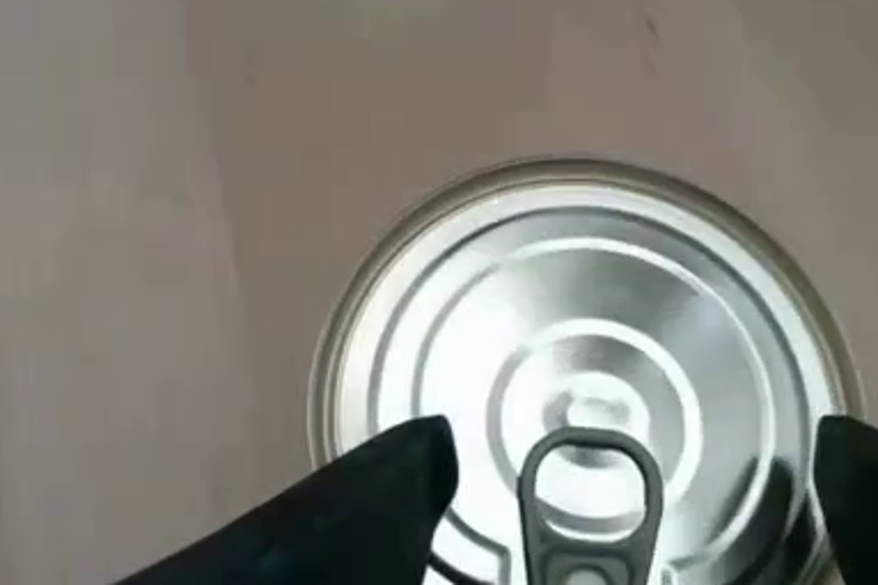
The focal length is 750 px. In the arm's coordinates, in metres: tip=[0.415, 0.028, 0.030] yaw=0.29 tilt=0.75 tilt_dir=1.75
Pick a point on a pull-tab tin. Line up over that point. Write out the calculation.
Pull-tab tin: pixel (576, 409)
Going straight down, the gripper lands at: (616, 473)
Gap right in the image: about -0.005 m
Gap up in the image: about 0.010 m
Image right, in the arm's axes = (cos(yaw), sin(yaw)) = (cos(0.29), sin(0.29)) = (0.958, 0.286)
Image up, in the arm's axes = (-sin(yaw), cos(yaw)) = (-0.286, 0.958)
Move = gap right * image right + gap up * image up = -0.005 * (0.958, 0.286) + 0.010 * (-0.286, 0.958) = (-0.008, 0.008) m
Target = tip + move = (0.415, 0.028) + (-0.008, 0.008) = (0.407, 0.036) m
Length of the move = sqrt((-0.008)^2 + 0.008^2) = 0.011 m
Lined up to begin with (within 0.02 m)? 0.011 < 0.02, so yes
